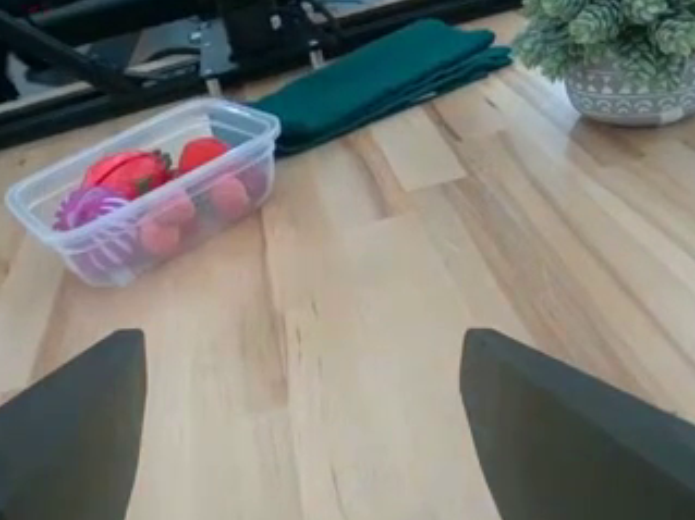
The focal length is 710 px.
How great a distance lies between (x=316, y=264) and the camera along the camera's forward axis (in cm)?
40.9

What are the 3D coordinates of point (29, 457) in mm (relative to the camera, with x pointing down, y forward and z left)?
(18, 62, 29)

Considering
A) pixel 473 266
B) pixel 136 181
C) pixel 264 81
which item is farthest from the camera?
pixel 264 81

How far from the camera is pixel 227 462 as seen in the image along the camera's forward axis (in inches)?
11.72

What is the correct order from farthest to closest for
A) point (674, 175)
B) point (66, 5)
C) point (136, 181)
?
point (66, 5), point (136, 181), point (674, 175)

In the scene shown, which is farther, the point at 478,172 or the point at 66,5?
the point at 66,5

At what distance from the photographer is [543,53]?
0.452 metres

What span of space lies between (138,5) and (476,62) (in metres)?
0.614

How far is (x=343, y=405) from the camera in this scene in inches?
12.39

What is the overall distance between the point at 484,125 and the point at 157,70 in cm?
39.0

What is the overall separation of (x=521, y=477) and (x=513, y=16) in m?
0.677

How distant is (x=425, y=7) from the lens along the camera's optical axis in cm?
74.3

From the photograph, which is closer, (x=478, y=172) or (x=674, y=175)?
(x=674, y=175)

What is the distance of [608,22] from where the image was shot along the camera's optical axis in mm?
392

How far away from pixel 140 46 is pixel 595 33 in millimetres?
788

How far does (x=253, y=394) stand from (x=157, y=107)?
0.458 metres

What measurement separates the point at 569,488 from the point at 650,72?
37.3 centimetres

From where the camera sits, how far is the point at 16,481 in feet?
0.190

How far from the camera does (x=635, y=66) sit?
0.405m

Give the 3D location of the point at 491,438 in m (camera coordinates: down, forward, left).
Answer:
(0.024, 0.101, -0.019)

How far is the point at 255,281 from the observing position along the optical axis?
0.405m

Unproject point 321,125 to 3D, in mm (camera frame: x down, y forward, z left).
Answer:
(-104, 541, 22)

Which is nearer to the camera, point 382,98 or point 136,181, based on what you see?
point 136,181
